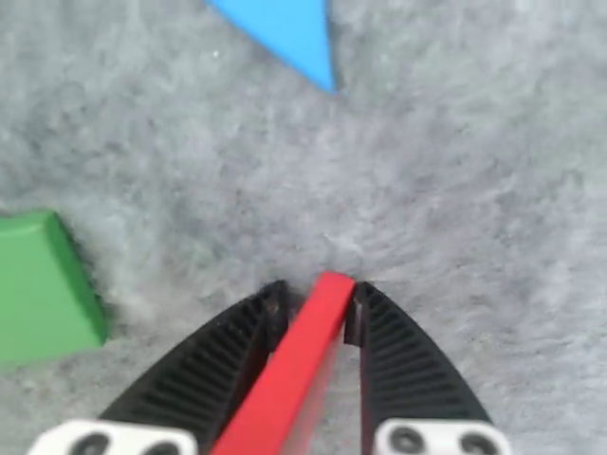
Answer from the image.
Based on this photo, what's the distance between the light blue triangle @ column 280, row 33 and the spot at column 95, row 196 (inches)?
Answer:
2.6 in
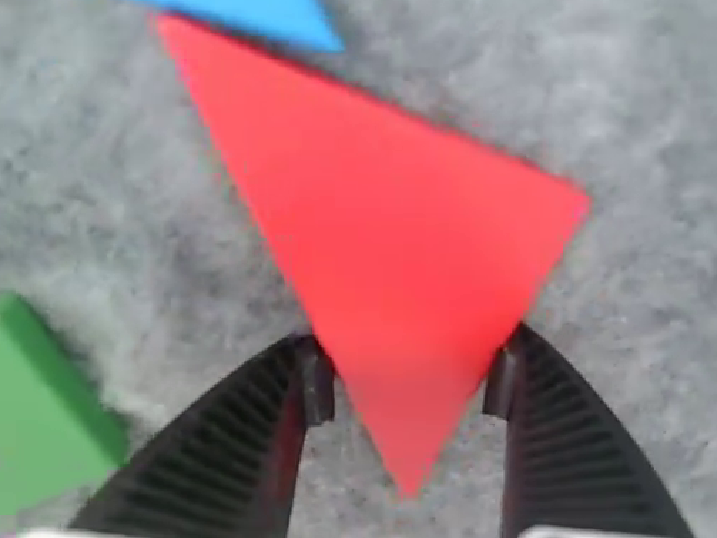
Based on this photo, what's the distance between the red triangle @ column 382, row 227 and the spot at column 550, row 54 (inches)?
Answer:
1.6 in
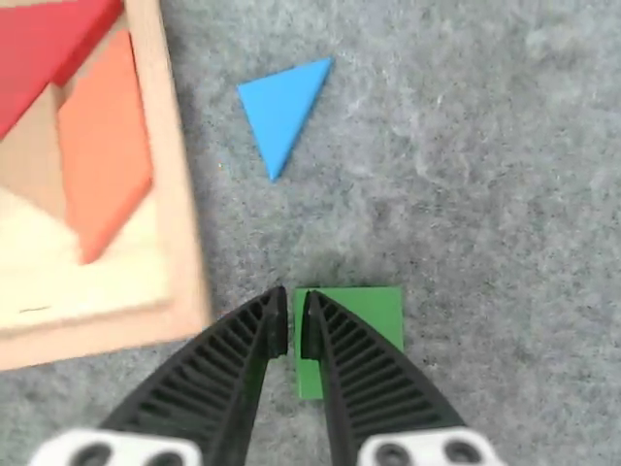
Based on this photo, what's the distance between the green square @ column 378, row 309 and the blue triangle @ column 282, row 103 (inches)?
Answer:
3.0 in
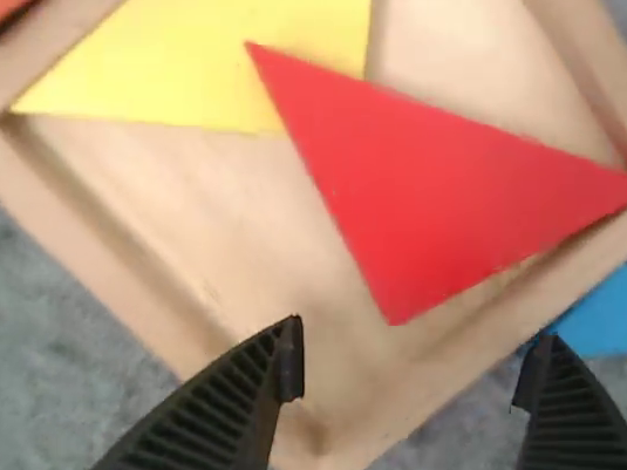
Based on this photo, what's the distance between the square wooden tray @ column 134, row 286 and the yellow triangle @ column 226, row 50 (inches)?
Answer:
2.2 in
